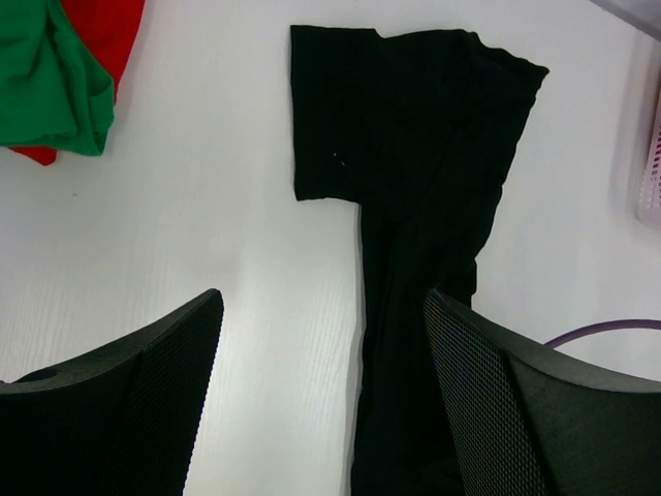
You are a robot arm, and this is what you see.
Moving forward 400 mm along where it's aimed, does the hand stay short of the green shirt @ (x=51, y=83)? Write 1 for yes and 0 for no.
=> 0
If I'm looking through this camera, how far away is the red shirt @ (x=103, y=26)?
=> approx. 316 mm
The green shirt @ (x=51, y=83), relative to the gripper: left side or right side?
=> left
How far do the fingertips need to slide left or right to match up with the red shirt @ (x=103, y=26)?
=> 174 mm to the left
